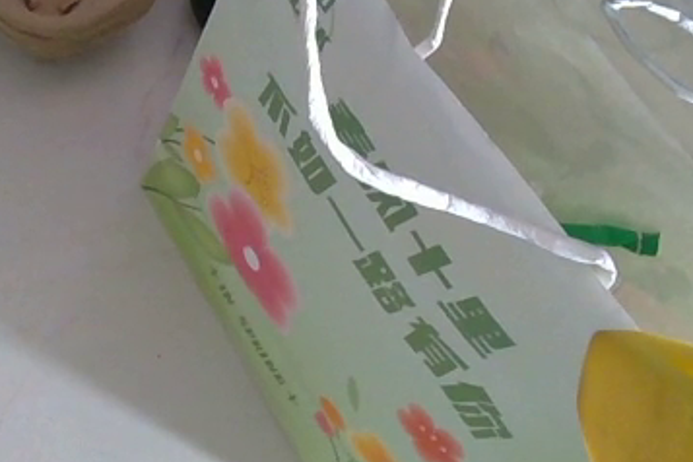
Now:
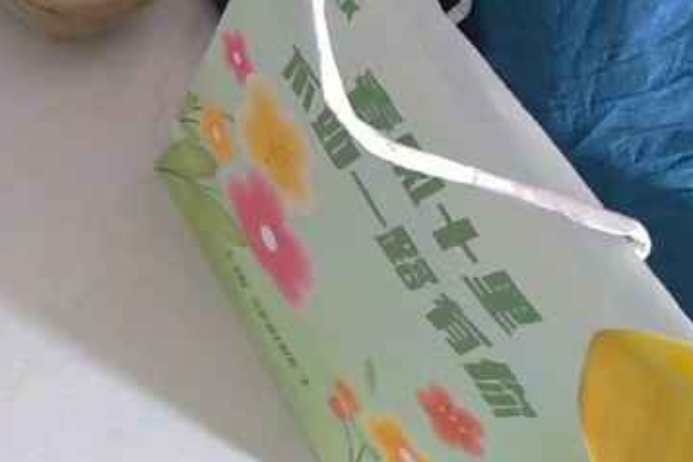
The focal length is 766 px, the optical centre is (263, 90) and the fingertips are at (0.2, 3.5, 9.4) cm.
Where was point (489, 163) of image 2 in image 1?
[462, 191]
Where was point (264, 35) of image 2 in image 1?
[240, 61]
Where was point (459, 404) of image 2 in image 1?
[438, 425]
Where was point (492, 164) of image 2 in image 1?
[464, 191]
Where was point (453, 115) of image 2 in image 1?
[424, 145]
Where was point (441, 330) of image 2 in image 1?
[419, 353]
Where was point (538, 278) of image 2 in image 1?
[509, 304]
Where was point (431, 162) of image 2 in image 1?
[407, 187]
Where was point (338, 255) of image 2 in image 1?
[319, 277]
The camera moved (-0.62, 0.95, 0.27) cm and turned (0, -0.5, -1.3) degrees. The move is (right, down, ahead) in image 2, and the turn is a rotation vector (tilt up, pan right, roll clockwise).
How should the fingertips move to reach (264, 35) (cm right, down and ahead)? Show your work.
Match in image 1: (240, 61)
Lens distortion: small
Corrected for the turn = (240, 61) rotated by (0, 0.5, 1.3) degrees = (247, 61)
Shift in y = 61 - 35 = 26 px
Pixels from centre = 61 - 90 = -29 px
Depth = (focal length × move down - pixels from centre × move ahead) / shift = (766 × 0.95 - (-29) × 0.27) / 26 = (727.7 - (-7.83)) / 26 = 735.53 / 26 = 28.3 cm
Right of the camera = (x - centre x) × depth / focal length = (264 - 263) × 28.3 / 766 = 0.0 cm
Down from the camera = (y - centre y) × depth / focal length = (35 - 90) × 28.3 / 766 = -2.0 cm
Offset = (right, down, depth) - fingertips = (0.0, -2.0, 28.3) - (0.2, 3.5, 9.4) = (-0.2, -5.5, 18.9) cm
Would closing now pinch that exact spot? no
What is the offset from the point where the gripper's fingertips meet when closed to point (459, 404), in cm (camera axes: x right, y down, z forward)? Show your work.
Match in image 1: (438, 425)
Lens distortion: small
Corrected for the turn = (438, 425) rotated by (0, 0.5, 1.3) degrees = (437, 430)
Shift in y = 430 - 404 = 26 px
Pixels from centre = 430 - 90 = 340 px
Depth = (focal length × move down - pixels from centre × move ahead) / shift = (766 × 0.95 - 340 × 0.27) / 26 = (727.7 - 91.8) / 26 = 635.9 / 26 = 24.5 cm
Right of the camera = (x - centre x) × depth / focal length = (459 - 263) × 24.5 / 766 = 6.3 cm
Down from the camera = (y - centre y) × depth / focal length = (404 - 90) × 24.5 / 766 = 10.0 cm
Offset = (right, down, depth) - fingertips = (6.3, 10.0, 24.5) - (0.2, 3.5, 9.4) = (6.1, 6.5, 15.1) cm
Would closing now pinch that exact spot? no
